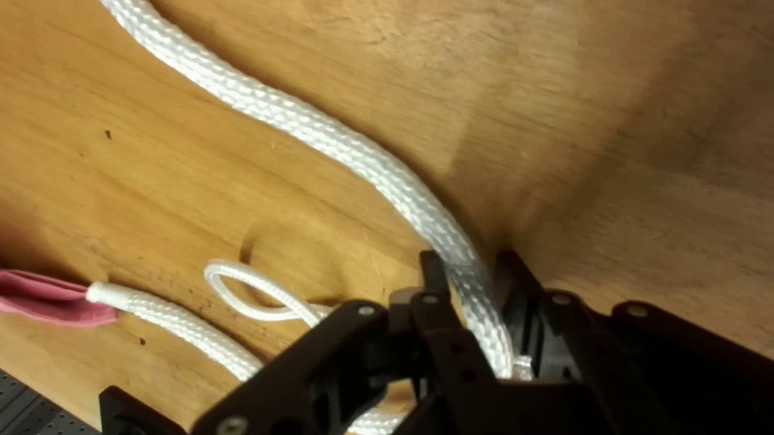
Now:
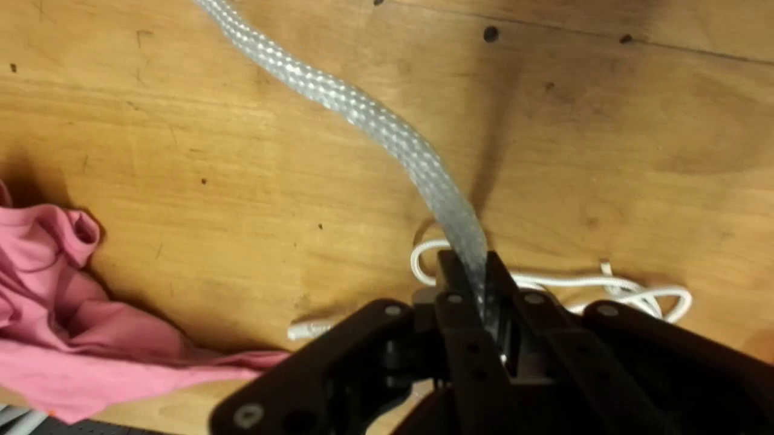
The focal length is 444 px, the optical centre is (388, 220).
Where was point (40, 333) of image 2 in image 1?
out of view
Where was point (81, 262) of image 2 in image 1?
out of view
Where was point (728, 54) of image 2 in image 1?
out of view
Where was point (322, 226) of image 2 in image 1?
[110, 135]
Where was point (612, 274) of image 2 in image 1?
hidden
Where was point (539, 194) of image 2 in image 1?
[419, 160]
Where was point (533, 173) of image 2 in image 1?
[411, 115]
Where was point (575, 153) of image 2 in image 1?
[491, 89]
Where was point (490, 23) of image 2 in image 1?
out of view
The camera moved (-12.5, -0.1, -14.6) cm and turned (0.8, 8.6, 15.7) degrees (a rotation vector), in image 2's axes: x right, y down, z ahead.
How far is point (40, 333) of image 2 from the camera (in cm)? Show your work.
Same point in image 1: out of view, so can't triangulate
Estimated depth ≈ 32.9 cm
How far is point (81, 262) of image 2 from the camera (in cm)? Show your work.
Same point in image 1: out of view, so can't triangulate
Estimated depth ≈ 36.7 cm
